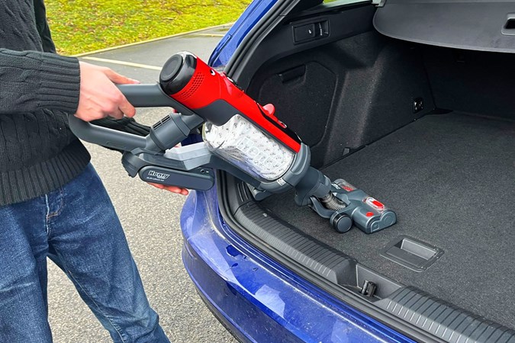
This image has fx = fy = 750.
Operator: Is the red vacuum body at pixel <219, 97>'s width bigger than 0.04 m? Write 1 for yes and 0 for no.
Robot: 1
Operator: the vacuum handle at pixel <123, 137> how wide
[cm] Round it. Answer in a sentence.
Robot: The real-world width of the vacuum handle at pixel <123, 137> is close to 11 cm.
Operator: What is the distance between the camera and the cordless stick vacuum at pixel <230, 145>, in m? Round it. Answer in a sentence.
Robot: The cordless stick vacuum at pixel <230, 145> appears at a camera distance of 1.35 m.
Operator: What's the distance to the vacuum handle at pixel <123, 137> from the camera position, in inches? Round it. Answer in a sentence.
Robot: The distance between the lens and the vacuum handle at pixel <123, 137> is 51 in.
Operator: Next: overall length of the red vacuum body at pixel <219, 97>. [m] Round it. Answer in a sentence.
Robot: A ruler laid along the red vacuum body at pixel <219, 97> would read about 0.27 m.
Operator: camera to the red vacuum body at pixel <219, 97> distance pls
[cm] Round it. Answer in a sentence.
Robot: From the viewpoint of this photo, the red vacuum body at pixel <219, 97> is 130 cm away.
